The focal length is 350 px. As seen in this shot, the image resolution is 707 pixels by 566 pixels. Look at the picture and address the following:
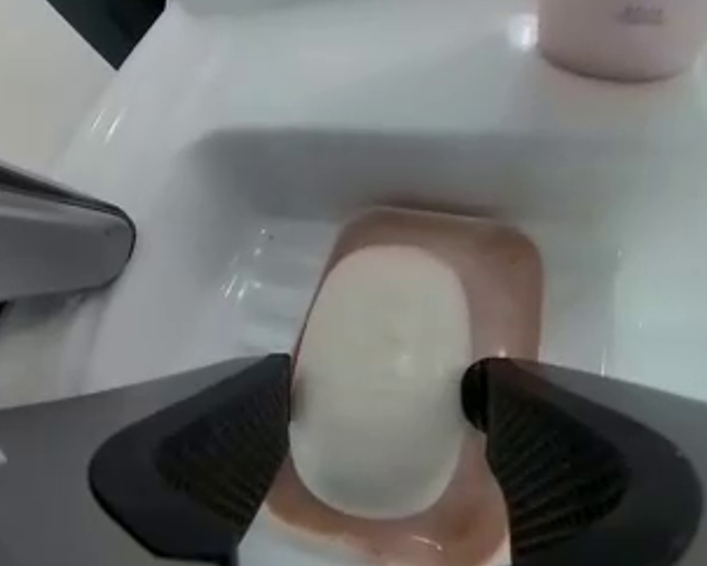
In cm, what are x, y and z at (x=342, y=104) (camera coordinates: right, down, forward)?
(-0.5, -6.7, 12.2)

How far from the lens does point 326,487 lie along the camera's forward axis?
11.6 centimetres

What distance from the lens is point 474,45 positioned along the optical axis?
106mm

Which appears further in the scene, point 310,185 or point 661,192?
point 310,185

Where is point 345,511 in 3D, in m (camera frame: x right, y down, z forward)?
(-0.004, 0.076, 0.114)

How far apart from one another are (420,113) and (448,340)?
0.256 ft

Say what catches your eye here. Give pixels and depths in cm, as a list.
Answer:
- pink soap dish (516, 279): 12.0 cm

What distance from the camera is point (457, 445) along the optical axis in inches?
4.74

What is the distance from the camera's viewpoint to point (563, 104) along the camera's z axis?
94mm

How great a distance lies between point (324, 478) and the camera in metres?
0.117

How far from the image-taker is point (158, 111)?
0.496 ft

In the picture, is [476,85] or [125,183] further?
[125,183]

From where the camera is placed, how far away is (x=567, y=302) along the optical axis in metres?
0.121

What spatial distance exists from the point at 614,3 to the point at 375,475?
152 millimetres

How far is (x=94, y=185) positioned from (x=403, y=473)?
17.4 cm

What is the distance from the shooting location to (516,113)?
100 mm

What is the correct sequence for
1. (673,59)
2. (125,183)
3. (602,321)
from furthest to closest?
(125,183) > (602,321) > (673,59)

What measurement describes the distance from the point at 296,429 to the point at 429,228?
3.69 inches
